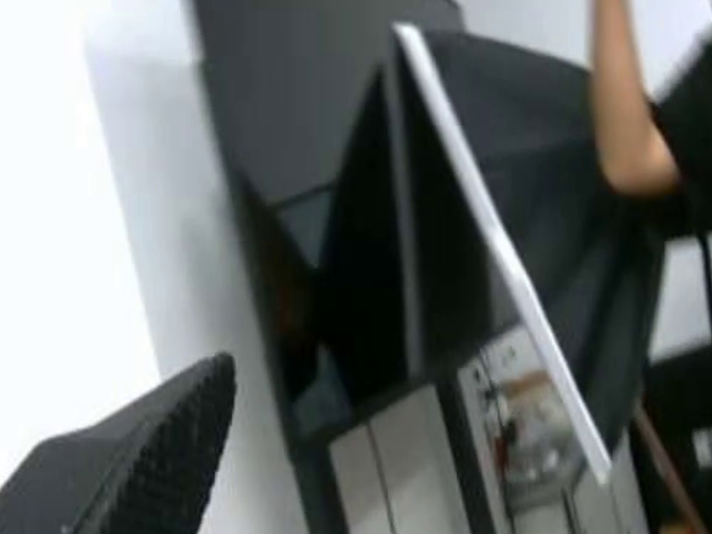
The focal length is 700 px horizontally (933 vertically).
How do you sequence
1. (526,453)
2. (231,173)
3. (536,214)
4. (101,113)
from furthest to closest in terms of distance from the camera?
1. (526,453)
2. (536,214)
3. (101,113)
4. (231,173)

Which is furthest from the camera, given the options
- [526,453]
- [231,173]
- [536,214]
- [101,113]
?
[526,453]

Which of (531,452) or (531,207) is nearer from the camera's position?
(531,207)

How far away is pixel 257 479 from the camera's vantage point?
965 mm

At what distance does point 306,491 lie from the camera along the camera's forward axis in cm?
93.3

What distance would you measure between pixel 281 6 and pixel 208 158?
0.212m

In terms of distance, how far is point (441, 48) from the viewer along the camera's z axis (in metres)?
1.194

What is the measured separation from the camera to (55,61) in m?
0.919

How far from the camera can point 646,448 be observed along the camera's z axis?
2.427 m

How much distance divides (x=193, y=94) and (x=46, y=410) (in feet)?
1.370

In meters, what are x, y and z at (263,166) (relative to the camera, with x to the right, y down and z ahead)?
(-0.105, -0.087, 0.863)

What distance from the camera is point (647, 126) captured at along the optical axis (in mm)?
1031

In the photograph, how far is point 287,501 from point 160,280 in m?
0.286

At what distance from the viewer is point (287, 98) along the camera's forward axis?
92.8 cm

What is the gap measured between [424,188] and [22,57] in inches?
22.81

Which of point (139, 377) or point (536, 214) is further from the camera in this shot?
point (536, 214)

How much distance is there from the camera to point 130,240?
928mm

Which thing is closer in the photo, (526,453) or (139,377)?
(139,377)

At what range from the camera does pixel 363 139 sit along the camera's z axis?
1.056 m

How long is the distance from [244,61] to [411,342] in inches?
14.73

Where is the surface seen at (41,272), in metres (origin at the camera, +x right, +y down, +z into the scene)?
(-0.354, 0.007, 0.860)

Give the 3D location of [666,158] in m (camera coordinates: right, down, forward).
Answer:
(0.483, -0.129, 1.044)

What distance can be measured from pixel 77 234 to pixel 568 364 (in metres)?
0.740
